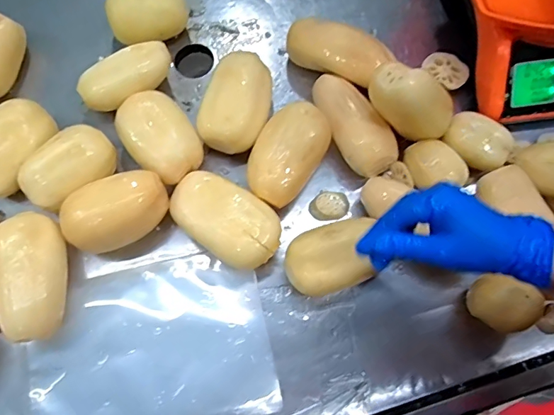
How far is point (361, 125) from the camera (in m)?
0.556
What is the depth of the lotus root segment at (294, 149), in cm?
55.1
